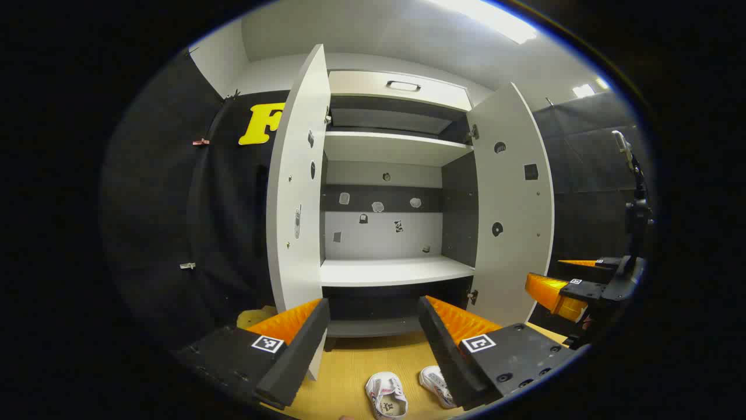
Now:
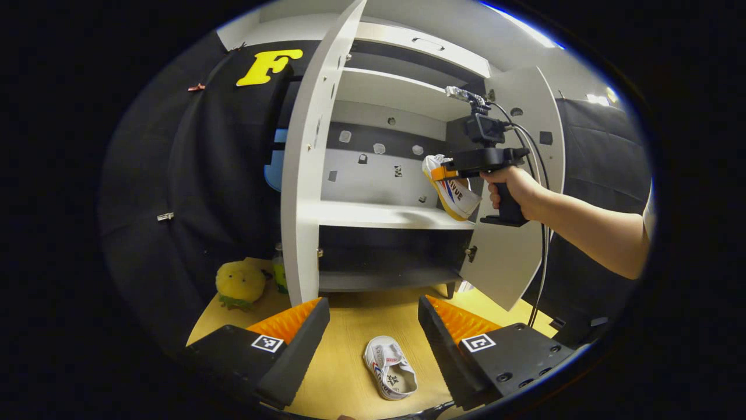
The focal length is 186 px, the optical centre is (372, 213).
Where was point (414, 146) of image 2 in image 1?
[411, 199]
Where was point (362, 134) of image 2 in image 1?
[360, 194]
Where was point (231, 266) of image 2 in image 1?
[250, 313]
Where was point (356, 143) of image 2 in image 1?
[355, 204]
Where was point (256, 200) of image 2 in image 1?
hidden
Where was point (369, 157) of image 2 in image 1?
[369, 216]
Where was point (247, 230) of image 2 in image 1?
[264, 283]
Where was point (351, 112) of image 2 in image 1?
[346, 172]
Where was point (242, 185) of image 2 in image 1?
[256, 242]
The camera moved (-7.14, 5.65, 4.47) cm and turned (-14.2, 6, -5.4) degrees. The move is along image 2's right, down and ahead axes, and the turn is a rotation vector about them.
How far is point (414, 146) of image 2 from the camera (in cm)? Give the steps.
Match in image 1: (411, 199)
Lens distortion: too large to triangulate
Depth by eye ≈ 68.6 cm
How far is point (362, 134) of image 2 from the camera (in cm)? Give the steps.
Match in image 1: (360, 194)
Lens distortion: too large to triangulate
Depth by eye ≈ 64.1 cm
